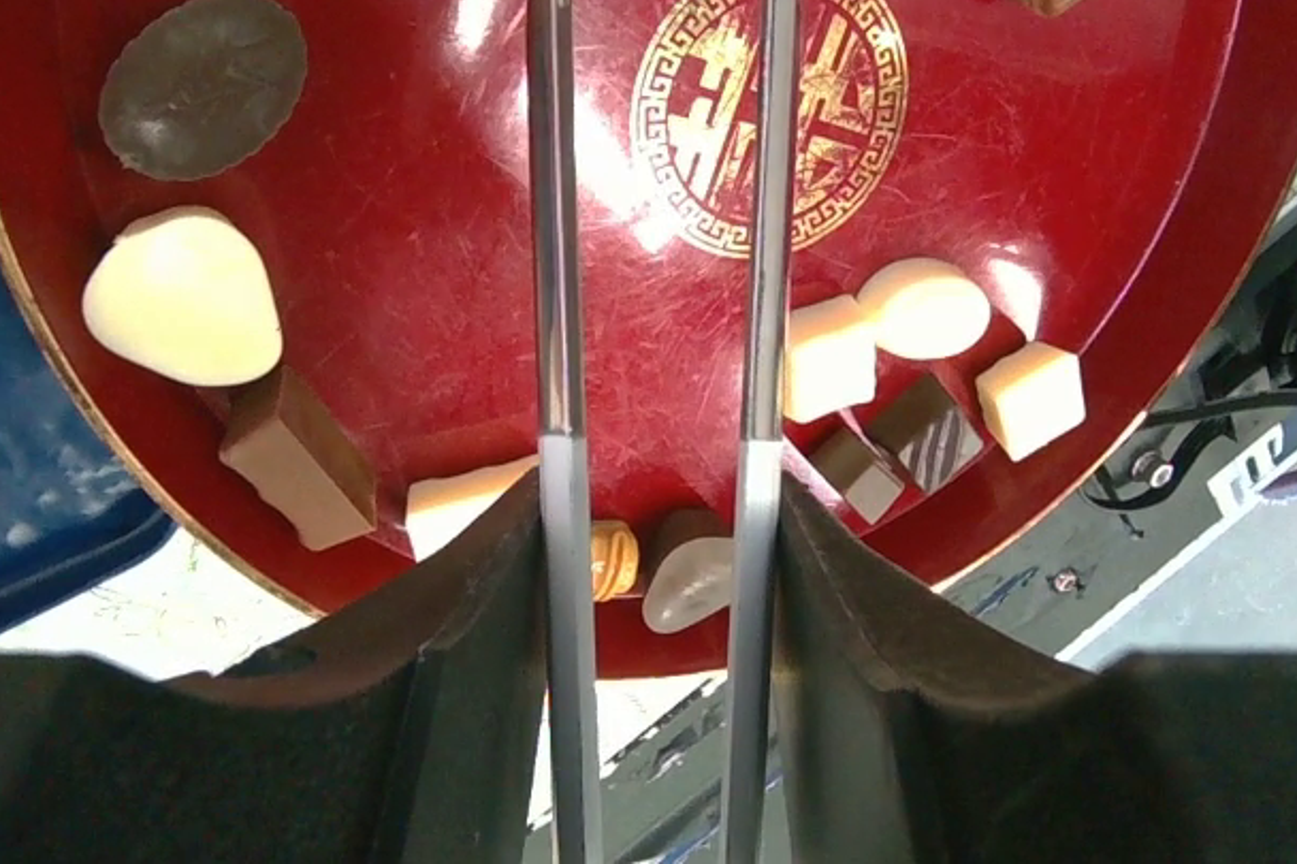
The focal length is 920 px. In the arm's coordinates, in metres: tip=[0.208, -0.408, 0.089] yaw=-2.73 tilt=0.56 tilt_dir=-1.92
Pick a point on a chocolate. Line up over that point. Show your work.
Chocolate: pixel (284, 449)
Going straight down, the gripper lands at: (536, 304)
Error right in the image ≈ -0.057 m
Error up in the image ≈ -0.014 m
Image right, in the arm's axes = (cos(yaw), sin(yaw)) = (cos(-2.73), sin(-2.73)) = (-0.916, -0.400)
Image up, in the arm's axes = (-sin(yaw), cos(yaw)) = (0.400, -0.916)
Move = error right * image right + error up * image up = -0.057 * (-0.916, -0.400) + (-0.014) * (0.400, -0.916) = (0.047, 0.036) m
Goal = tip + move = (0.208, -0.408) + (0.047, 0.036) = (0.255, -0.372) m
Length of the move = sqrt(0.047^2 + 0.036^2) = 0.059 m
Lined up to begin with (within 0.02 m)? 0.059 >= 0.02, so no
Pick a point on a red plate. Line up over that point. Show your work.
Red plate: pixel (1065, 150)
Going straight down, the gripper lands at: (536, 304)
Error right in the image ≈ 0.147 m
Error up in the image ≈ 0.023 m
Image right, in the arm's axes = (cos(yaw), sin(yaw)) = (cos(-2.73), sin(-2.73)) = (-0.916, -0.400)
Image up, in the arm's axes = (-sin(yaw), cos(yaw)) = (0.400, -0.916)
Move = error right * image right + error up * image up = 0.147 * (-0.916, -0.400) + 0.023 * (0.400, -0.916) = (-0.125, -0.080) m
Goal = tip + move = (0.208, -0.408) + (-0.125, -0.080) = (0.083, -0.488) m
Length of the move = sqrt((-0.125)^2 + (-0.080)^2) = 0.148 m
Lined up to begin with (within 0.02 m)? 0.148 >= 0.02, so no
